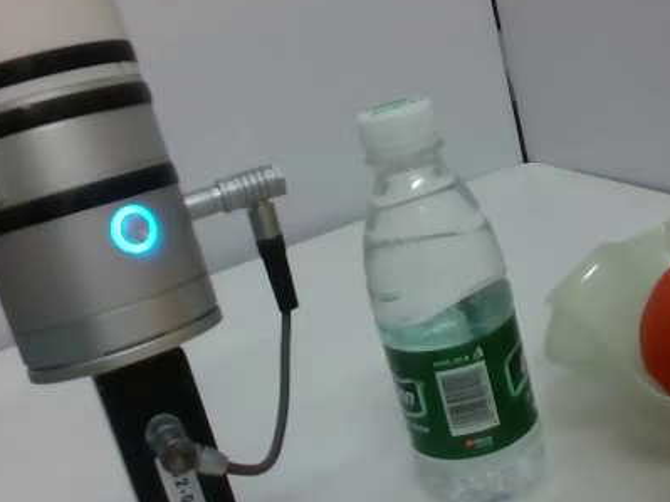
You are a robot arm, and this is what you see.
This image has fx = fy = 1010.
- depth at the bottle at [450, 351]: 410 mm
- sensor-to-surface at [54, 440] distance: 648 mm
- the surface at [73, 370] z-depth: 290 mm
